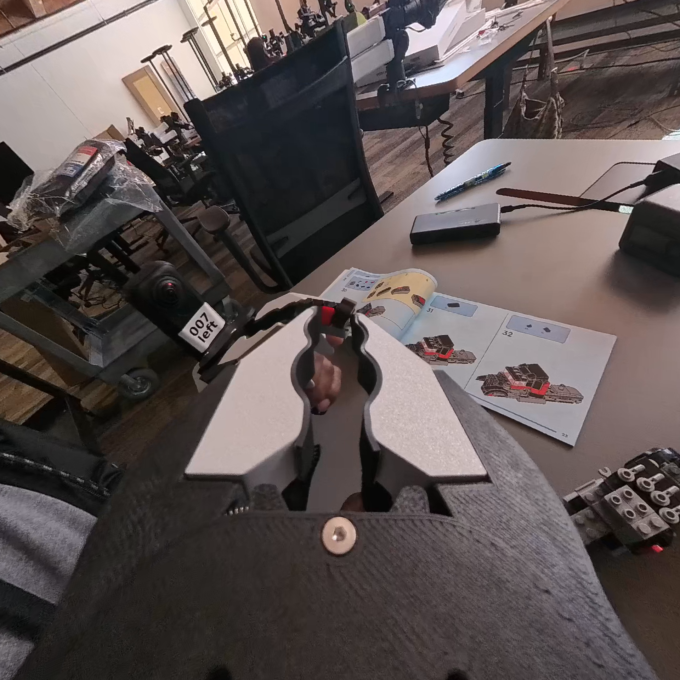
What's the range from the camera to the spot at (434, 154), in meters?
2.536 m.
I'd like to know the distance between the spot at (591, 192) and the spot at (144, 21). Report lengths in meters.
About 7.131 m, straight-line.
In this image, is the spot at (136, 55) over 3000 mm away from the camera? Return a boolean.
True
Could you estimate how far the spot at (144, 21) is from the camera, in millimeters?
The depth is 4461 mm.
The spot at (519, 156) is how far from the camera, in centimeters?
It's about 52.8 cm away.
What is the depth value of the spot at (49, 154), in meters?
That's 4.558 m.
